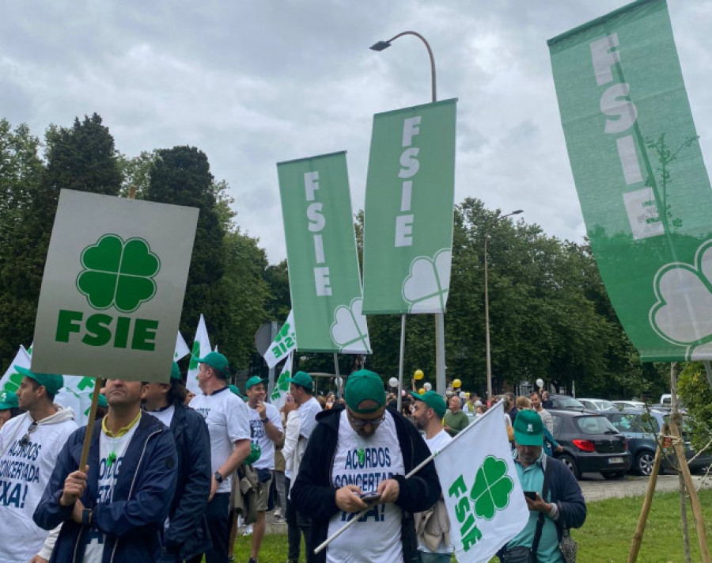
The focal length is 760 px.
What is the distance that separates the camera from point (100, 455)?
364cm

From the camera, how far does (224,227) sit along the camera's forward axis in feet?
165

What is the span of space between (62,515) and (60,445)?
1.12m

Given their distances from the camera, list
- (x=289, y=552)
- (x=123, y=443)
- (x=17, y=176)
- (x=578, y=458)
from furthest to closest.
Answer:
(x=17, y=176) → (x=578, y=458) → (x=289, y=552) → (x=123, y=443)

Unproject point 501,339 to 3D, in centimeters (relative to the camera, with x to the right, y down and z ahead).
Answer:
(828, 329, 4347)

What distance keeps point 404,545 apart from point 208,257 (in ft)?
138

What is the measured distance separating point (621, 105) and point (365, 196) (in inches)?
171

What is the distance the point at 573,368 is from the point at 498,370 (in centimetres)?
744

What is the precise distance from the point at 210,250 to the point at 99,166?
7926mm

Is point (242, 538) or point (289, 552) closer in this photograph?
point (289, 552)

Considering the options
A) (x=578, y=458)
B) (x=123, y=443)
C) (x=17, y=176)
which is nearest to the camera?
(x=123, y=443)

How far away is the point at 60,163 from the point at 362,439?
4030 cm

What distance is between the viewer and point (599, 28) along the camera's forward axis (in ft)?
15.6

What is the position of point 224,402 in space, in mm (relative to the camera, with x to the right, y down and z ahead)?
(-1088, 1000, 6297)

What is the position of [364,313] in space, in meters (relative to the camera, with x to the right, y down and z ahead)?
(0.10, 0.38, 9.03)

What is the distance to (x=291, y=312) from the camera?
36.2 feet

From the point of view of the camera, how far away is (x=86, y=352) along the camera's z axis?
11.9 ft

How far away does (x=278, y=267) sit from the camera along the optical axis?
74625 mm

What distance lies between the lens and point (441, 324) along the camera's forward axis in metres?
9.26

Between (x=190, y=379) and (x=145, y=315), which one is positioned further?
(x=190, y=379)

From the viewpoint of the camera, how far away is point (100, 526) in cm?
338

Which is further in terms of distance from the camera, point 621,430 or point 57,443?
point 621,430

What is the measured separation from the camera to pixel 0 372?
36938 mm
